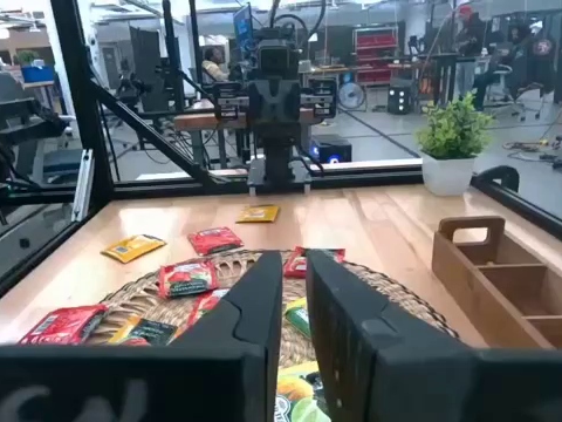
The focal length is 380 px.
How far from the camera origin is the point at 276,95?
0.56m

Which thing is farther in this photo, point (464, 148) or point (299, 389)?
point (464, 148)

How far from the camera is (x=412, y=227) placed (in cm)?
58.1

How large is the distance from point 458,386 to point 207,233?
1.831ft

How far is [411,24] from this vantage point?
16.326ft

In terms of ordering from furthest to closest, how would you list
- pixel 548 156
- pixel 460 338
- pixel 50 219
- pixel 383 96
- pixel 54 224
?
pixel 383 96 > pixel 548 156 > pixel 50 219 > pixel 54 224 > pixel 460 338

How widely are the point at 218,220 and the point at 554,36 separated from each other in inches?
215.77

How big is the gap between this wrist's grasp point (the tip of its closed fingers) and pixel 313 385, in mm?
220

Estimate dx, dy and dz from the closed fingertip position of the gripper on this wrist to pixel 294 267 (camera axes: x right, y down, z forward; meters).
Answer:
(0.012, 0.051, 0.357)

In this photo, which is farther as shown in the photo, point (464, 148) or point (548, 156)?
point (548, 156)

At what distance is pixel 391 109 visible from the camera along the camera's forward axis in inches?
208.60

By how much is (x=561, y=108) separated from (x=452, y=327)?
17.492 ft

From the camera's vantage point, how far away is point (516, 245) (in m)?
0.41

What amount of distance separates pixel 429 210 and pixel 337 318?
60.7cm

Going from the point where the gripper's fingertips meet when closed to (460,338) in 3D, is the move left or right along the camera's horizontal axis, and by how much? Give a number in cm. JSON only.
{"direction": "right", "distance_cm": 15.9}

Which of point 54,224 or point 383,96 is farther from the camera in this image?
point 383,96

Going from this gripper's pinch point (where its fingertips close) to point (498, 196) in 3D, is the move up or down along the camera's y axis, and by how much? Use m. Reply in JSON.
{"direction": "up", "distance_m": 0.043}

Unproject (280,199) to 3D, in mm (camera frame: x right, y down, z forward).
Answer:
(-2, -21, 724)

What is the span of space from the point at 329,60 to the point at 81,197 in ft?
16.62

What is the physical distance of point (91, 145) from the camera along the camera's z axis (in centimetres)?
72.9

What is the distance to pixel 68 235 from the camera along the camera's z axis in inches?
24.10

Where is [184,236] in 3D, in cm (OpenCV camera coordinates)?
(-15.2, 3.9, 58.8)

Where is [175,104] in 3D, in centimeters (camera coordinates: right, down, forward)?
(-62.6, -62.5, 220.2)

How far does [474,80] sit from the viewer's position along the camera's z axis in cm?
500.4

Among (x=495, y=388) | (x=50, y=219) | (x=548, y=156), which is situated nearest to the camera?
(x=495, y=388)

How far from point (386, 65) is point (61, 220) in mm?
5177

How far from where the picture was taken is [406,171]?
811 mm
